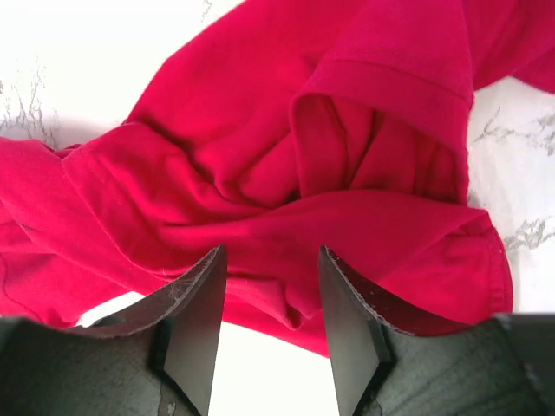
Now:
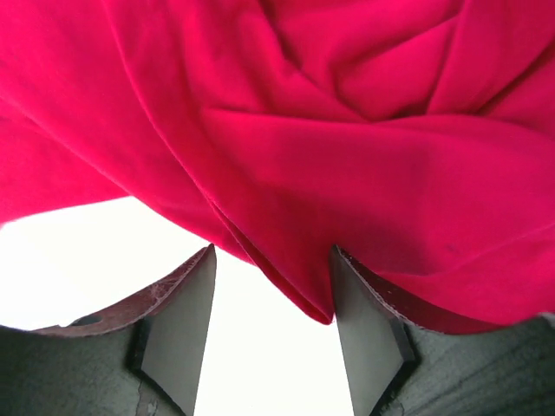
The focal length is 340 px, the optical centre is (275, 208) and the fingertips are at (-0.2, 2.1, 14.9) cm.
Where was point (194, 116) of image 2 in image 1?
[152, 238]
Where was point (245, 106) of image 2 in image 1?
[180, 222]
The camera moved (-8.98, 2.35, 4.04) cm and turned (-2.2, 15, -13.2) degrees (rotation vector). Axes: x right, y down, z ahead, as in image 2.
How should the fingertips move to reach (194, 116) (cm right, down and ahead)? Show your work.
Same point in image 1: (152, 238)
Lens distortion: small
Without the rotation = (152, 238) rotated by (2.2, -15, 13.2) degrees = (36, 184)
Parallax in x = 36 - 194 = -158 px
Pixels from centre = 36 - 275 = -239 px
Depth = (focal length · move right - pixels from centre · move ahead) / parallax = (340 · (-8.98) - (-239) · 4.04) / (-158) = (-3053.2 - (-965.56)) / (-158) = -2087.64 / (-158) = 13.2 cm
Right of the camera = (x - centre x) · depth / focal length = (194 - 275) · 13.2 / 340 = -3.1 cm
Down from the camera = (y - centre y) · depth / focal length = (116 - 208) · 13.2 / 340 = -3.6 cm
From the fingertips = (right, down, depth) - fingertips = (-3.1, -3.6, 13.2) - (-0.2, 2.1, 14.9) = (-2.9, -5.7, -1.7) cm
Would the fingertips close on that exact spot? no
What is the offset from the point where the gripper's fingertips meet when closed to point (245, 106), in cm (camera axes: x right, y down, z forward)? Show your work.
Same point in image 1: (180, 222)
Lens distortion: small
Without the rotation = (180, 222) rotated by (2.2, -15, 13.2) degrees = (75, 174)
Parallax in x = 75 - 245 = -170 px
Pixels from centre = 75 - 275 = -200 px
Depth = (focal length · move right - pixels from centre · move ahead) / parallax = (340 · (-8.98) - (-200) · 4.04) / (-170) = (-3053.2 - (-808)) / (-170) = -2245.2 / (-170) = 13.2 cm
Right of the camera = (x - centre x) · depth / focal length = (245 - 275) · 13.2 / 340 = -1.2 cm
Down from the camera = (y - centre y) · depth / focal length = (106 - 208) · 13.2 / 340 = -4.0 cm
From the fingertips = (right, down, depth) - fingertips = (-1.2, -4.0, 13.2) - (-0.2, 2.1, 14.9) = (-1.0, -6.1, -1.7) cm
Would the fingertips close on that exact spot? no
